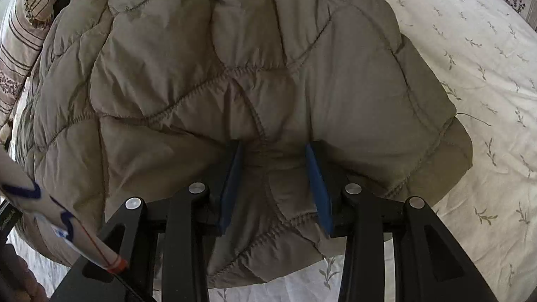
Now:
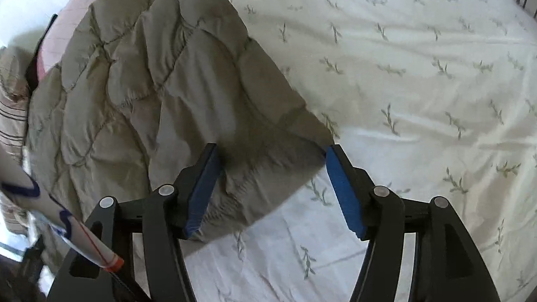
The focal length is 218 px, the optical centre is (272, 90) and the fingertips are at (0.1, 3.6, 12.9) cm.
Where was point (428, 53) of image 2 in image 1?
[512, 101]
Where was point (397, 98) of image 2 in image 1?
[495, 134]
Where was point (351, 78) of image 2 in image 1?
[466, 106]
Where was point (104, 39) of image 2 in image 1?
out of view
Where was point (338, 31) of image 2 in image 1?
[452, 59]
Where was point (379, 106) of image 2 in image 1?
[484, 137]
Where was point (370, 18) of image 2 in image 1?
[470, 56]
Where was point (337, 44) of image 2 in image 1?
[450, 71]
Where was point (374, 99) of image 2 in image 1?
[481, 130]
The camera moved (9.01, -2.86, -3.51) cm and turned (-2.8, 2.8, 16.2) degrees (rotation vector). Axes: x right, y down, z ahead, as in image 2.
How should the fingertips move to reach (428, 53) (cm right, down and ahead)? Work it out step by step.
Match in image 1: (512, 101)
Lens distortion: too large to triangulate
Depth by eye: about 16.1 cm
Right of the camera: about 14.5 cm
Down from the camera: about -3.5 cm
From the fingertips = (right, down, depth) - fingertips = (14.5, -3.5, 16.1) - (0.1, 3.6, 12.9) = (14.4, -7.1, 3.2) cm
Between the fingers? no
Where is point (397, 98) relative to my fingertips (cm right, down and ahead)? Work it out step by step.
Match in image 1: (495, 134)
Lens distortion: too large to triangulate
Depth by eye: about 15.3 cm
Right of the camera: about 10.0 cm
Down from the camera: about 0.6 cm
From the fingertips = (right, down, depth) - fingertips = (10.0, 0.6, 15.3) - (0.1, 3.6, 12.9) = (9.9, -3.0, 2.4) cm
Between the fingers? no
